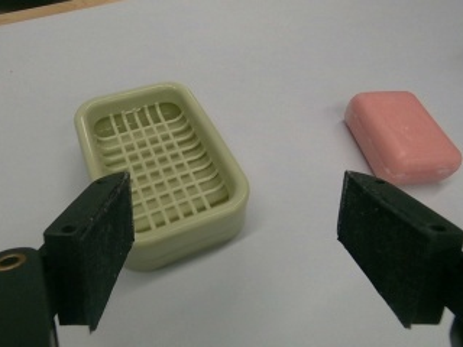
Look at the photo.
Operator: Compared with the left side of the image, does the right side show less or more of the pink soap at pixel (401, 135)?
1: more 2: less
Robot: 1
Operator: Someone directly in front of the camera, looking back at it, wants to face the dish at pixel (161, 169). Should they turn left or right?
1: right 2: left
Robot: 1
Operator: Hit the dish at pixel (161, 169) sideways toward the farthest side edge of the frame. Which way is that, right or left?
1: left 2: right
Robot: 2
